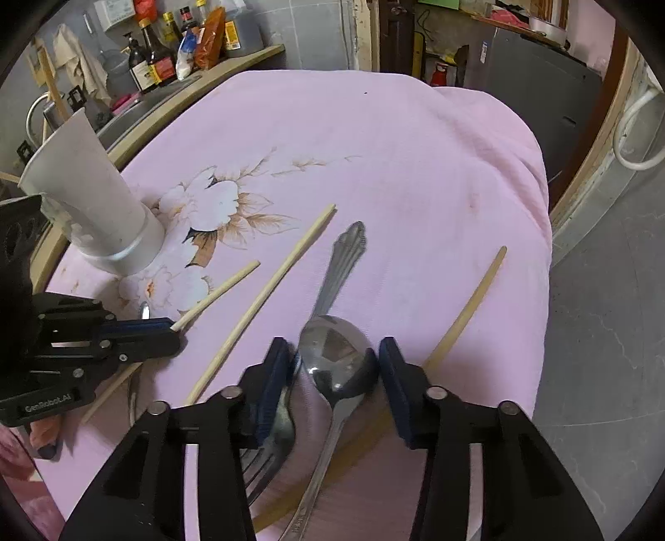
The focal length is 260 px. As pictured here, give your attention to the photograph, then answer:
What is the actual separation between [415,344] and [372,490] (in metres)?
0.078

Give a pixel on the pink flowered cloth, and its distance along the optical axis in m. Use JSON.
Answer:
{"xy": [374, 146], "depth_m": 0.191}

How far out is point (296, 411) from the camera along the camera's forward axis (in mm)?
111

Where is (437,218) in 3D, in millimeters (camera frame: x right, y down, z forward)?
(70, -38, 152)

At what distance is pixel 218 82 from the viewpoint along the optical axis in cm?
38.7

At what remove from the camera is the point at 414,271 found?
0.456 ft

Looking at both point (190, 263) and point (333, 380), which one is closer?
point (333, 380)

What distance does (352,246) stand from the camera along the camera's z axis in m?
0.152

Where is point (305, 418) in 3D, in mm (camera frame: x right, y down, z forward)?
(-12, 67, 109)

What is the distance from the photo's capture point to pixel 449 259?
0.454ft

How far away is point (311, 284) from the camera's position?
14.4 cm

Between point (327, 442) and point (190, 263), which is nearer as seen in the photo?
point (327, 442)

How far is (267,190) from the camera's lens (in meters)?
0.183

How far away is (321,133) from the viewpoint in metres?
0.206

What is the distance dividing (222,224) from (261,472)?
0.162 m

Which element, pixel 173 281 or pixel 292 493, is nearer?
pixel 292 493

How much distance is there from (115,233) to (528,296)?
0.915ft

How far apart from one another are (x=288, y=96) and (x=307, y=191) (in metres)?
0.177

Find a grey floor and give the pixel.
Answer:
(602,333)

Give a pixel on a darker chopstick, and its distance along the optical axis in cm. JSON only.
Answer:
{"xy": [469, 308], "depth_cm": 12.4}
